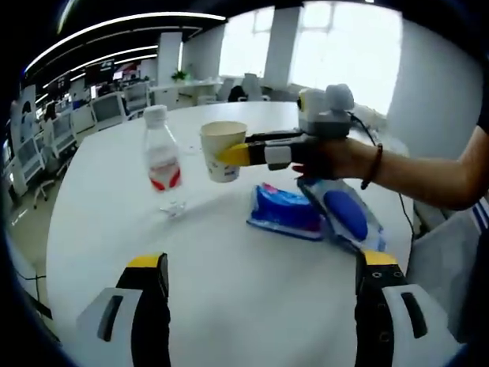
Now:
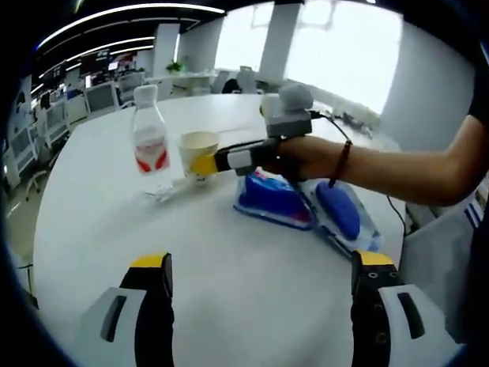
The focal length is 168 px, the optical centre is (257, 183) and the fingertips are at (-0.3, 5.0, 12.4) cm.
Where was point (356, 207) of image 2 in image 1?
[362, 210]
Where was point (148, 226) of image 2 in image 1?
[162, 241]
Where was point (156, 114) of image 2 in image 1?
[167, 133]
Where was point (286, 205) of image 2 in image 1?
[297, 217]
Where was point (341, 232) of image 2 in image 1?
[351, 233]
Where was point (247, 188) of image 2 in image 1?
[259, 204]
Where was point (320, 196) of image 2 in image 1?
[330, 206]
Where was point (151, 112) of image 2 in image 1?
[162, 132]
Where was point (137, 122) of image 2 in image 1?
[148, 142]
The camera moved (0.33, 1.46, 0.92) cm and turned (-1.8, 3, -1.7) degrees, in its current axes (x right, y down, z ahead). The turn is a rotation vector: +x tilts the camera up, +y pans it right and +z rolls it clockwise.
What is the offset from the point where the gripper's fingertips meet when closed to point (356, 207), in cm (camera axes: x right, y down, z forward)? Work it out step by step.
In image 1: (362, 210)
Lens distortion: too large to triangulate
Estimated depth ≈ 27.4 cm
Right of the camera ≈ 18.6 cm
Down from the camera ≈ 4.5 cm
From the fingertips = (right, down, depth) - fingertips = (18.6, 4.5, 27.4) - (-0.3, 5.0, 12.4) = (18.9, -0.5, 15.0) cm
Between the fingers? no
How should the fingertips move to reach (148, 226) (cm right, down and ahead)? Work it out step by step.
In image 1: (162, 241)
Lens distortion: too large to triangulate
Estimated depth ≈ 20.1 cm
Right of the camera ≈ -16.0 cm
Down from the camera ≈ 6.3 cm
From the fingertips = (right, down, depth) - fingertips = (-16.0, 6.3, 20.1) - (-0.3, 5.0, 12.4) = (-15.7, 1.3, 7.7) cm
Between the fingers? no
